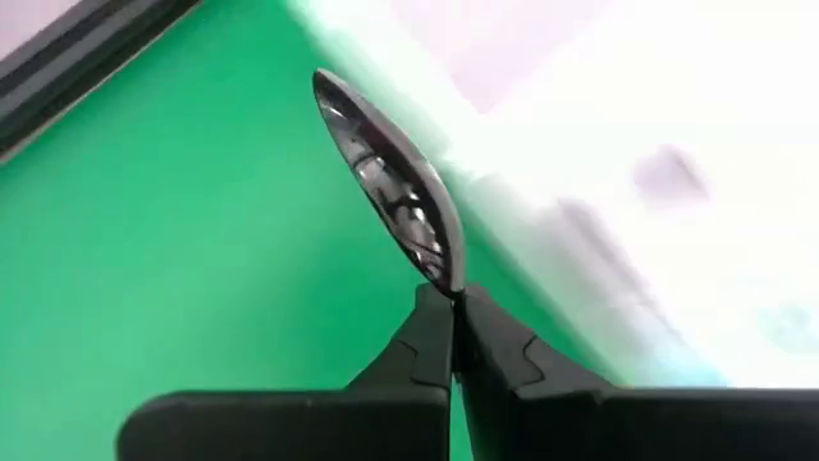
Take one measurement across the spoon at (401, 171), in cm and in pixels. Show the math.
Physical size: about 1.5 cm
Edge pixels: (366, 194), (424, 158)
Size in pixels = sqrt((424 - 366)^2 + (194 - 158)^2) = 68 px
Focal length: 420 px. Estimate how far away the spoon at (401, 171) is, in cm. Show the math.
Distance from the camera = focal length * physical size / size in pixels = 420 * 1.5 / 68 = 9.3 cm
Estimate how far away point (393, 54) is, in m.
0.215
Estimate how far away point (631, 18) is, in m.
0.235
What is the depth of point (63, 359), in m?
0.187
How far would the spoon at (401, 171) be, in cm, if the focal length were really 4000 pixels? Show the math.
Distance from the camera = focal length * physical size / size in pixels = 4000 * 1.5 / 68 = 88.2 cm
